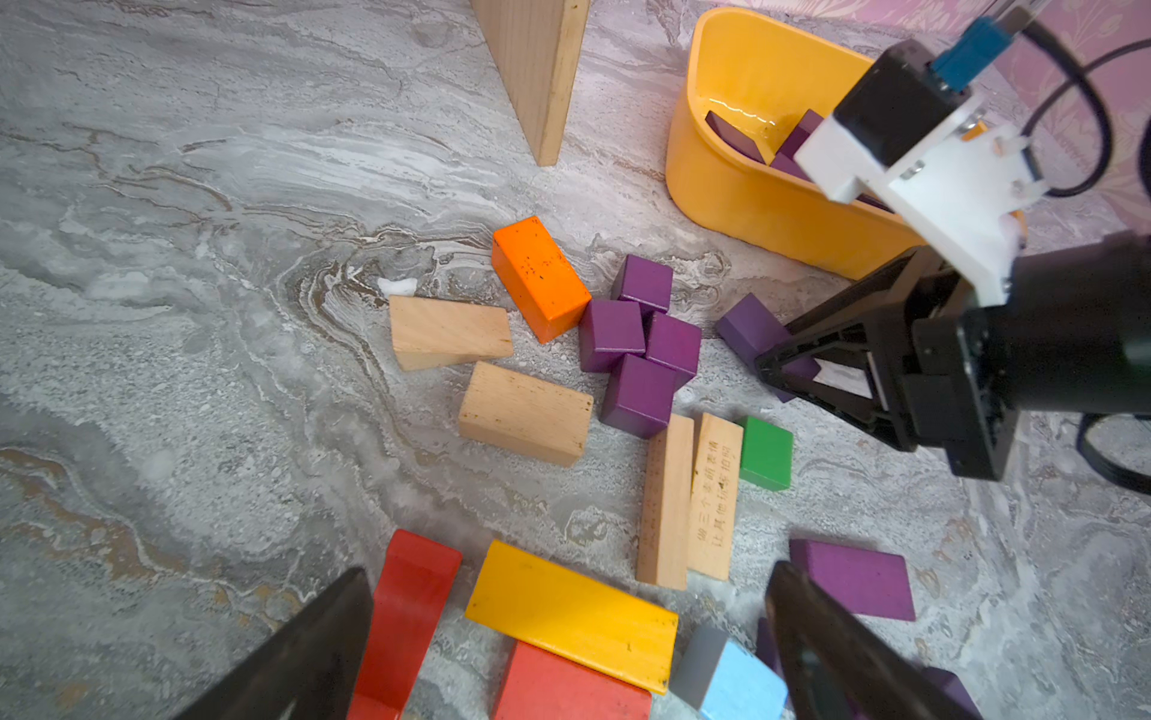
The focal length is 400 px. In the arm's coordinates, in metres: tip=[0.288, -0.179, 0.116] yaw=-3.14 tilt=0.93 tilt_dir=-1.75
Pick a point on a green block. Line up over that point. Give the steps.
Green block: pixel (767, 452)
Where the gripper would land: (523, 572)
Gap right in the picture ≈ 0.133 m
Gap up in the picture ≈ 0.055 m
Picture right, in the arm's axes = (cos(yaw), sin(yaw)) = (cos(-3.14), sin(-3.14)) = (-1.000, -0.002)
Picture up, in the arm's axes = (-sin(yaw), cos(yaw)) = (0.002, -1.000)
Move = gap right × picture right + gap up × picture up = 0.133 × (-1.000, -0.002) + 0.055 × (0.002, -1.000) = (-0.133, -0.055) m
New position = tip + move = (0.288, -0.179) + (-0.133, -0.055) = (0.155, -0.234) m
Length of the move = √((-0.133)² + (-0.055)²) = 0.144 m
Lined up before moving (within 0.02 m)? 0.144 ≥ 0.02, so no
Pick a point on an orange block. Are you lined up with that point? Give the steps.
Orange block: pixel (538, 278)
Where the gripper would land: (523, 572)
Gap right in the picture ≈ 0.000 m
Gap up in the picture ≈ 0.135 m
Picture right, in the arm's axes = (cos(yaw), sin(yaw)) = (cos(-3.14), sin(-3.14)) = (-1.000, -0.002)
Picture up, in the arm's axes = (-sin(yaw), cos(yaw)) = (0.002, -1.000)
Move = gap right × picture right + gap up × picture up = 0.000 × (-1.000, -0.002) + 0.135 × (0.002, -1.000) = (0.000, -0.135) m
New position = tip + move = (0.288, -0.179) + (0.000, -0.135) = (0.288, -0.314) m
Length of the move = √(0.000² + (-0.135)²) = 0.135 m
Lined up (within 0.02 m)? 0.135 ≥ 0.02, so no
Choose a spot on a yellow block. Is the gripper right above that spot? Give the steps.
Yellow block: pixel (574, 614)
Where the gripper would land: (523, 572)
Gap right in the picture ≈ 0.023 m
Gap up in the picture ≈ -0.015 m
Picture right, in the arm's axes = (cos(yaw), sin(yaw)) = (cos(-3.14), sin(-3.14)) = (-1.000, -0.002)
Picture up, in the arm's axes = (-sin(yaw), cos(yaw)) = (0.002, -1.000)
Move = gap right × picture right + gap up × picture up = 0.023 × (-1.000, -0.002) + (-0.015) × (0.002, -1.000) = (-0.023, 0.015) m
New position = tip + move = (0.288, -0.179) + (-0.023, 0.015) = (0.265, -0.164) m
Length of the move = √((-0.023)² + 0.015²) = 0.027 m
Lined up (within 0.02 m)? 0.027 ≥ 0.02, so no
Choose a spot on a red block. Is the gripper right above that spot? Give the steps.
Red block: pixel (407, 617)
Where the gripper would land: (523, 572)
Gap right in the picture ≈ -0.045 m
Gap up in the picture ≈ -0.015 m
Picture right, in the arm's axes = (cos(yaw), sin(yaw)) = (cos(-3.14), sin(-3.14)) = (-1.000, -0.002)
Picture up, in the arm's axes = (-sin(yaw), cos(yaw)) = (0.002, -1.000)
Move = gap right × picture right + gap up × picture up = -0.045 × (-1.000, -0.002) + (-0.015) × (0.002, -1.000) = (0.045, 0.015) m
New position = tip + move = (0.288, -0.179) + (0.045, 0.015) = (0.333, -0.164) m
Length of the move = √(0.045² + 0.015²) = 0.047 m
Lined up (within 0.02 m)? 0.047 ≥ 0.02, so no
